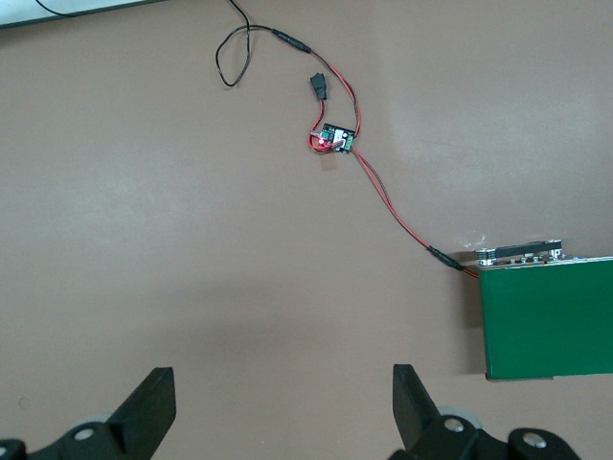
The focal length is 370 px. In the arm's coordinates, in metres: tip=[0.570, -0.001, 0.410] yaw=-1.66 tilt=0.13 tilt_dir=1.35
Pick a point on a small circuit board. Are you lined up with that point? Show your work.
Small circuit board: at (332, 141)
Going straight down, the gripper lands at: (337, 254)
Error right in the image ≈ -0.004 m
Error up in the image ≈ 0.173 m
Image right, in the arm's axes = (cos(yaw), sin(yaw)) = (cos(-1.66), sin(-1.66)) = (-0.089, -0.996)
Image up, in the arm's axes = (-sin(yaw), cos(yaw)) = (0.996, -0.089)
Move = error right × image right + error up × image up = -0.004 × (-0.089, -0.996) + 0.173 × (0.996, -0.089) = (0.173, -0.011) m
Goal = tip + move = (0.570, -0.001) + (0.173, -0.011) = (0.743, -0.012) m
Distance to move = √(0.173² + (-0.011)²) = 0.173 m
Lined up (within 0.02 m)? 0.173 ≥ 0.02, so no
